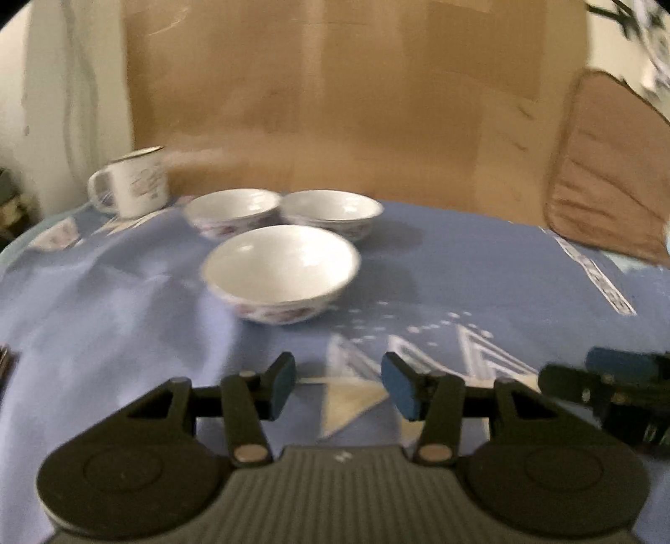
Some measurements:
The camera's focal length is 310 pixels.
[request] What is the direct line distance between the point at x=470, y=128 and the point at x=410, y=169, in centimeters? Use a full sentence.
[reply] Measured in 3D, the distance from the point at x=470, y=128 to the point at x=410, y=169 is 11.6 centimetres.
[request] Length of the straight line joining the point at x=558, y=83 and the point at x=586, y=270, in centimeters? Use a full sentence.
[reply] Between the point at x=558, y=83 and the point at x=586, y=270, the distance is 30.6 centimetres.
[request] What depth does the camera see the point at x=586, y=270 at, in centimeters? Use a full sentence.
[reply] Along the camera's viewing axis, the point at x=586, y=270 is 28.5 centimetres out.
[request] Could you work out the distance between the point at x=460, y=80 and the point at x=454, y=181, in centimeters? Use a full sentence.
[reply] A straight line from the point at x=460, y=80 to the point at x=454, y=181 would be 16.0 centimetres long.
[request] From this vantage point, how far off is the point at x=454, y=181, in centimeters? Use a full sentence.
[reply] In this image, the depth of the point at x=454, y=181 is roughly 43.9 centimetres.
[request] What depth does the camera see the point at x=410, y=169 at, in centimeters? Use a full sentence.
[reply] Measured from the camera, the point at x=410, y=169 is 43.8 centimetres away.
